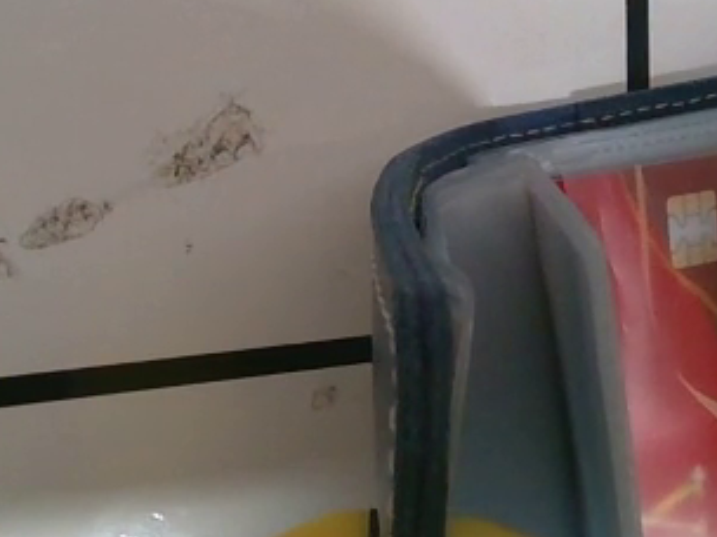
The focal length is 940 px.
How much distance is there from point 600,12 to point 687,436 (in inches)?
2.53

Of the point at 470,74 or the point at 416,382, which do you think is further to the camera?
the point at 470,74

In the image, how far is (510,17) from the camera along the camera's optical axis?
13.2cm

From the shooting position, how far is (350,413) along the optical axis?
0.135m

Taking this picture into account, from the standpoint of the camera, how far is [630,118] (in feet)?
0.445

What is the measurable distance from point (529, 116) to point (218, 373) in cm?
5.7

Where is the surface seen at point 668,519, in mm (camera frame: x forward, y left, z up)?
(138, -46, -37)

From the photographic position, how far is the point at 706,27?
0.464ft

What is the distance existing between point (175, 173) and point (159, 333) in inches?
0.84

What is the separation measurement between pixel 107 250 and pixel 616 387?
71 mm

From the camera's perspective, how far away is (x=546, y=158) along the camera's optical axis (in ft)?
0.425

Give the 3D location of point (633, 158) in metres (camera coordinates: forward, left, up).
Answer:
(0.132, -0.039, 0.016)

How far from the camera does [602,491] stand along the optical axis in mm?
129

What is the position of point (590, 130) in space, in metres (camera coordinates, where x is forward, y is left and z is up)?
(0.134, -0.034, 0.020)

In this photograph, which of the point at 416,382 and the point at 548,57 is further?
the point at 548,57

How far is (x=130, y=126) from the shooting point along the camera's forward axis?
0.395 ft

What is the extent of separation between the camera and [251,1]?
0.122 meters

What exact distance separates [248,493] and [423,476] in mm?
70

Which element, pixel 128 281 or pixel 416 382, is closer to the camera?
pixel 416 382

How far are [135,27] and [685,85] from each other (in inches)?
3.21

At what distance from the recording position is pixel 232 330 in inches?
5.04
